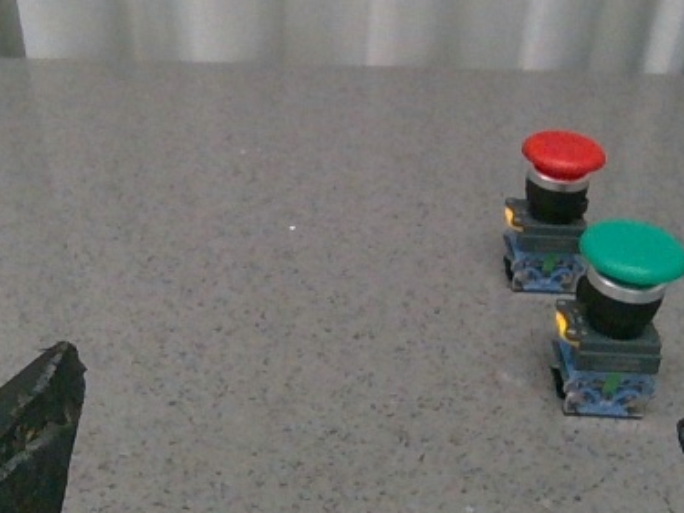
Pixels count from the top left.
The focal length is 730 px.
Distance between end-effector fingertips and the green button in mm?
The gap is 197mm.
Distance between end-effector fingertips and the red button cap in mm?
The gap is 262mm.
